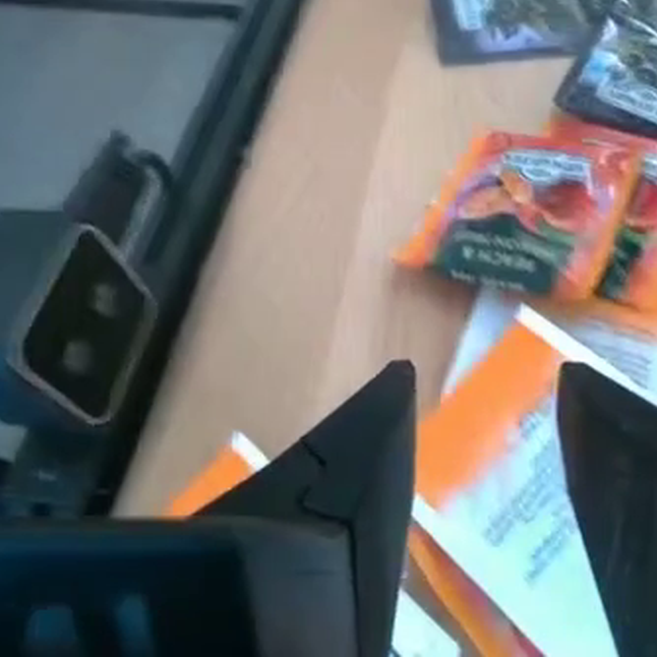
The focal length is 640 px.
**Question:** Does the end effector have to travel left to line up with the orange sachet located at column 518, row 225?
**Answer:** No

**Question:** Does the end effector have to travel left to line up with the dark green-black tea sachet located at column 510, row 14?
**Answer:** No

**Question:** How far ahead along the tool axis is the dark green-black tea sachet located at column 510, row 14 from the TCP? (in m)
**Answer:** Close to 0.206 metres.

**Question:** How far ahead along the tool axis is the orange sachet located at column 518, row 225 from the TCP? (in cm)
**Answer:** Approximately 11.0 centimetres.

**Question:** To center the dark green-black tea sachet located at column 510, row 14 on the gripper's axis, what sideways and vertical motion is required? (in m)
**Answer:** Go 0.027 metres right and 0.076 metres up.

